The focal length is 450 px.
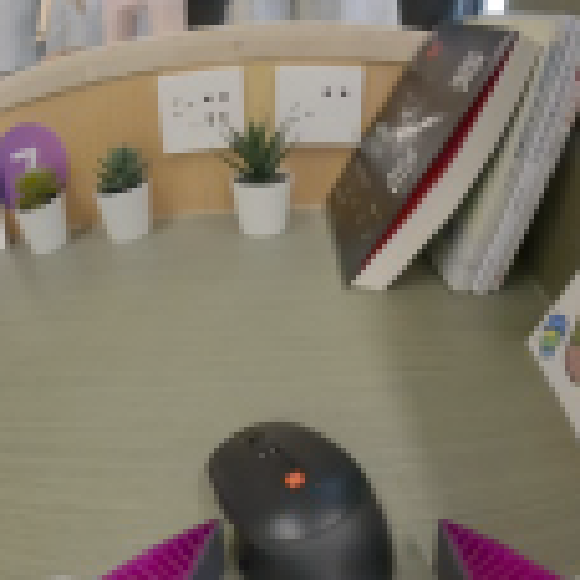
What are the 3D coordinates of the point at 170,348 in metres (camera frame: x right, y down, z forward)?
(-0.086, 0.040, 0.309)

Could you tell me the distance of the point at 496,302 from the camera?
0.348m

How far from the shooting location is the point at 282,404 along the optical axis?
263 millimetres

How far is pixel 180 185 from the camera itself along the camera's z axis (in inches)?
18.99

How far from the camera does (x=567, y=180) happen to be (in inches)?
12.34

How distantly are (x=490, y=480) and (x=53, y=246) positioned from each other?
47.6 cm

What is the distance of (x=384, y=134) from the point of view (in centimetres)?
40.0

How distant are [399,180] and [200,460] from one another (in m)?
0.249

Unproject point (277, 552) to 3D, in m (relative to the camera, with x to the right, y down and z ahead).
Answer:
(-0.007, 0.103, 0.156)

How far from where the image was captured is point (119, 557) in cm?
17.9

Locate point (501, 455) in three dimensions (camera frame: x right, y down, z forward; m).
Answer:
(0.121, 0.092, 0.222)

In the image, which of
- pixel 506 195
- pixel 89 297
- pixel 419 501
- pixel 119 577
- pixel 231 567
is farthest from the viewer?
pixel 89 297

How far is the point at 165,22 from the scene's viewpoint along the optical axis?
429mm

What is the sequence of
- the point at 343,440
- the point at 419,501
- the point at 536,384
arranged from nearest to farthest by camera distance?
the point at 419,501 < the point at 343,440 < the point at 536,384

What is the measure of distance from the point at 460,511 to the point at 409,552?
37mm

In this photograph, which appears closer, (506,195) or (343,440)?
(343,440)

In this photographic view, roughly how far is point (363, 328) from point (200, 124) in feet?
0.907

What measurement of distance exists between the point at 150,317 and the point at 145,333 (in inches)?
0.72

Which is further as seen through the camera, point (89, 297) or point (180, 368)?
point (89, 297)

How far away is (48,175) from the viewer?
42.8cm

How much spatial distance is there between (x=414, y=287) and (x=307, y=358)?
127 mm

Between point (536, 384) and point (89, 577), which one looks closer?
point (89, 577)

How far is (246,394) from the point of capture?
270mm
